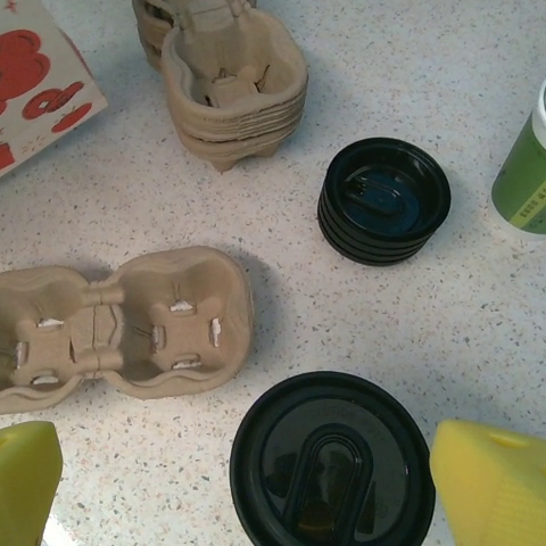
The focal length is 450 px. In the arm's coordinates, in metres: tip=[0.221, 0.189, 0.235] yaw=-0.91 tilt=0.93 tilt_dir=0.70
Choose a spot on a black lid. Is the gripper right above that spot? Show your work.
Black lid: pixel (329, 466)
Going straight down, the gripper lands at: (261, 473)
Error right in the image ≈ 0.029 m
Error up in the image ≈ 0.001 m
Image right, in the arm's axes = (cos(yaw), sin(yaw)) = (cos(-0.91), sin(-0.91)) = (0.614, -0.790)
Image up, in the arm's axes = (-sin(yaw), cos(yaw)) = (0.790, 0.614)
Move = error right · image right + error up · image up = 0.029 · (0.614, -0.790) + 0.001 · (0.790, 0.614) = (0.019, -0.022) m
New position = tip + move = (0.221, 0.189) + (0.019, -0.022) = (0.240, 0.167) m
Distance to move = √(0.019² + (-0.022)²) = 0.029 m
Lined up (within 0.02 m)? 0.029 ≥ 0.02, so no
